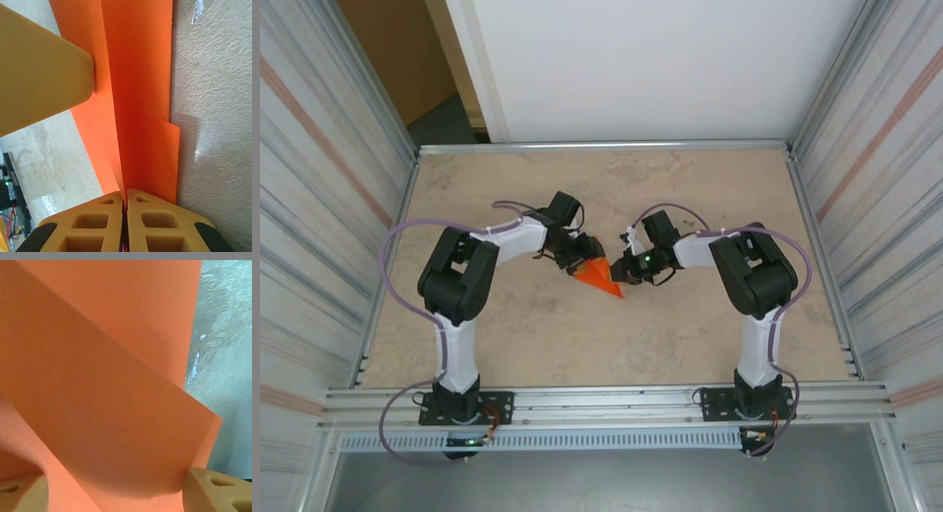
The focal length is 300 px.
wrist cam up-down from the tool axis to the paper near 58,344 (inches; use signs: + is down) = -1.9
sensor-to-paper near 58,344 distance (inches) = 2.7
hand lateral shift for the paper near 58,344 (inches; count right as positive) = -0.5
